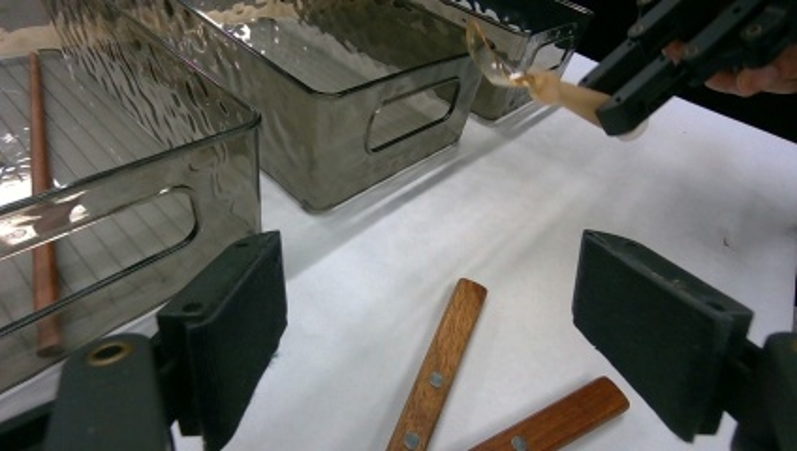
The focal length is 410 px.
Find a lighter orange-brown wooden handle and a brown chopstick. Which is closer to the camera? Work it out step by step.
Lighter orange-brown wooden handle: pixel (414, 431), depth ≈ 15.2 cm
Brown chopstick: pixel (46, 264), depth ≈ 17.2 cm
Compare the depths: 15.2 < 17.2
Closer: lighter orange-brown wooden handle
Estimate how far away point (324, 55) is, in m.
0.381
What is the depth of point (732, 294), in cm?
25.6
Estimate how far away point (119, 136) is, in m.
0.248
